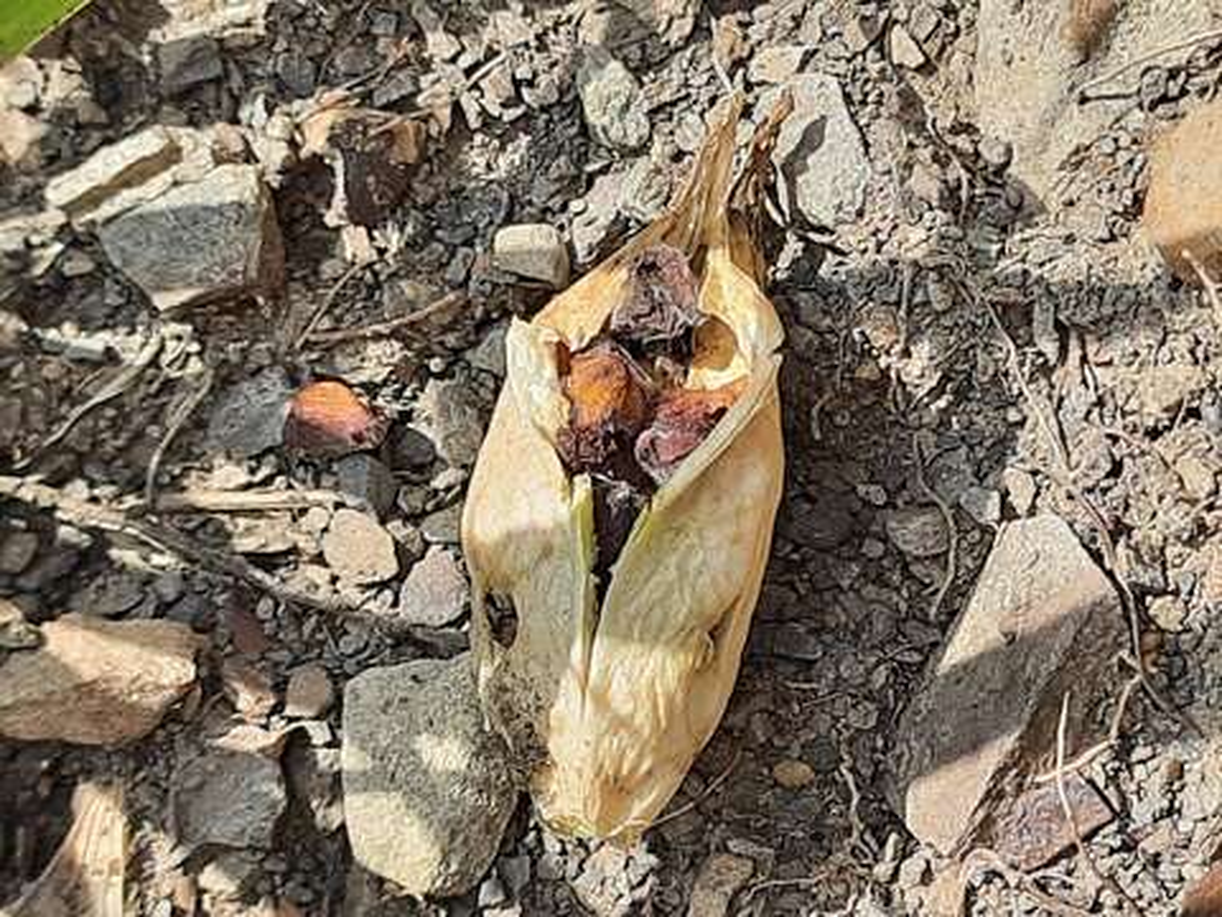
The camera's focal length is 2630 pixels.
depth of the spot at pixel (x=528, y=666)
18.1 centimetres
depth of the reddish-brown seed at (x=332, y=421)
19.6 centimetres
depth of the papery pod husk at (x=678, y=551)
17.8 centimetres
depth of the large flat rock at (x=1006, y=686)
19.0 centimetres
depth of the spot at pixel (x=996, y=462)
19.5 centimetres
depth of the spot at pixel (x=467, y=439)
19.7 centimetres
